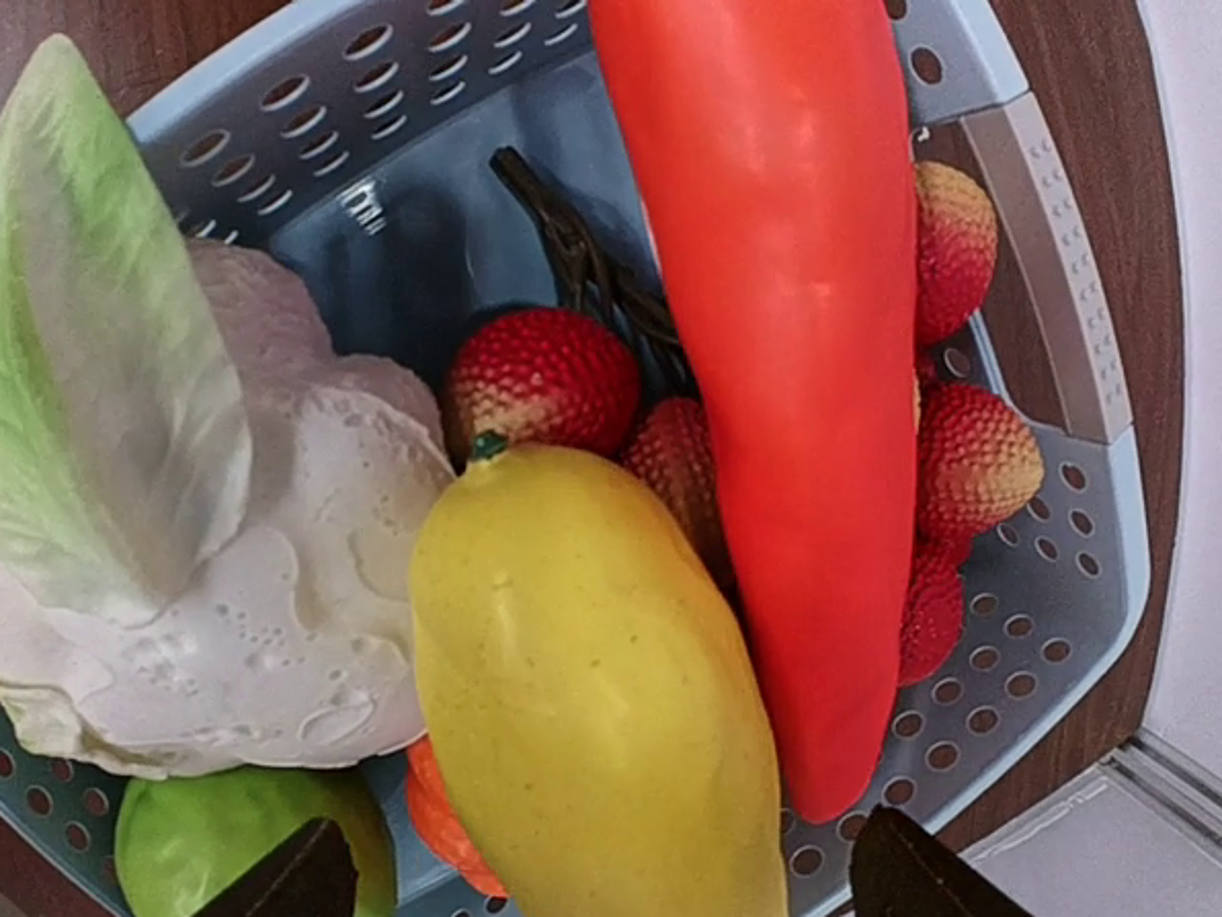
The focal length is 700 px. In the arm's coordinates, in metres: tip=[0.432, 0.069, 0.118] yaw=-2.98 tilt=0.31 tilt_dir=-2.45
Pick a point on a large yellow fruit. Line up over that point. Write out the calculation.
Large yellow fruit: pixel (601, 733)
Spot straight below the gripper: (601, 859)
Offset right in the picture: about 0.000 m
Offset up in the picture: about 0.025 m
Picture right, in the arm's axes = (cos(yaw), sin(yaw)) = (cos(-2.98), sin(-2.98)) = (-0.987, -0.161)
Picture up, in the arm's axes = (-sin(yaw), cos(yaw)) = (0.161, -0.987)
Move = offset right * picture right + offset up * picture up = 0.000 * (-0.987, -0.161) + 0.025 * (0.161, -0.987) = (0.004, -0.025) m
Target = tip + move = (0.432, 0.069) + (0.004, -0.025) = (0.436, 0.044) m
Length of the move = sqrt(0.004^2 + (-0.025)^2) = 0.025 m
Lined up already (within 0.02 m)? 0.025 >= 0.02, so no
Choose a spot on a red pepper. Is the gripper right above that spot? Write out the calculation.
Red pepper: pixel (759, 111)
Spot straight below the gripper: (601, 859)
Offset right in the picture: about 0.025 m
Offset up in the picture: about 0.101 m
Picture right, in the arm's axes = (cos(yaw), sin(yaw)) = (cos(-2.98), sin(-2.98)) = (-0.987, -0.161)
Picture up, in the arm's axes = (-sin(yaw), cos(yaw)) = (0.161, -0.987)
Move = offset right * picture right + offset up * picture up = 0.025 * (-0.987, -0.161) + 0.101 * (0.161, -0.987) = (-0.008, -0.104) m
Target = tip + move = (0.432, 0.069) + (-0.008, -0.104) = (0.424, -0.035) m
Length of the move = sqrt((-0.008)^2 + (-0.104)^2) = 0.104 m
Lined up (within 0.02 m)? 0.104 >= 0.02, so no
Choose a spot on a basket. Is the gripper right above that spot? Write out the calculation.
Basket: pixel (331, 138)
Spot straight below the gripper: (601, 859)
Offset right in the picture: about -0.033 m
Offset up in the picture: about 0.113 m
Picture right, in the arm's axes = (cos(yaw), sin(yaw)) = (cos(-2.98), sin(-2.98)) = (-0.987, -0.161)
Picture up, in the arm's axes = (-sin(yaw), cos(yaw)) = (0.161, -0.987)
Move = offset right * picture right + offset up * picture up = -0.033 * (-0.987, -0.161) + 0.113 * (0.161, -0.987) = (0.051, -0.106) m
Target = tip + move = (0.432, 0.069) + (0.051, -0.106) = (0.483, -0.037) m
Length of the move = sqrt(0.051^2 + (-0.106)^2) = 0.118 m
Lined up (within 0.02 m)? 0.118 >= 0.02, so no
